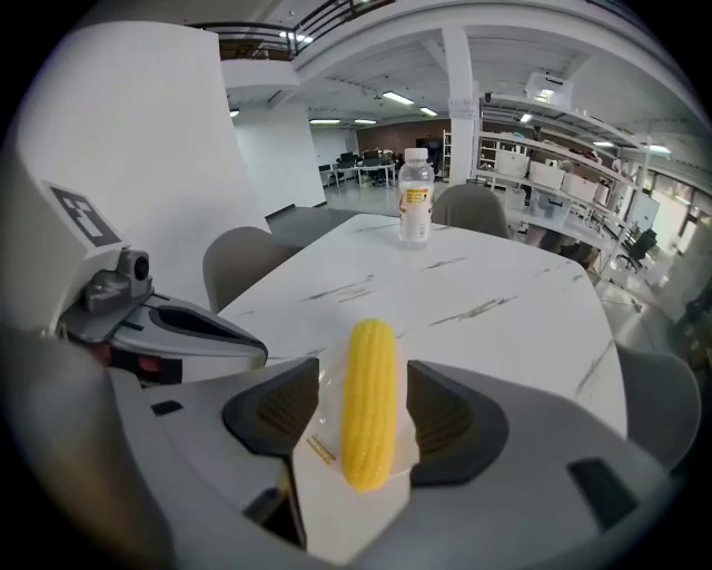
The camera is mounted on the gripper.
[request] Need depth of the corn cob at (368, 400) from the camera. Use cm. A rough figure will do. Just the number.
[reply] 11
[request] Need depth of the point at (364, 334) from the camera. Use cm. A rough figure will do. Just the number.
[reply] 16
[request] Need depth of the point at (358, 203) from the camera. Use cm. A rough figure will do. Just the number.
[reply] 399
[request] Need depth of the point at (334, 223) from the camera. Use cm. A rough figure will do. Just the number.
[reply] 293
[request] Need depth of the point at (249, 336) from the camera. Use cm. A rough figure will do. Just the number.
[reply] 12
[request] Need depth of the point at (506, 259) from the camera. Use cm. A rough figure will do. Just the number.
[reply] 29
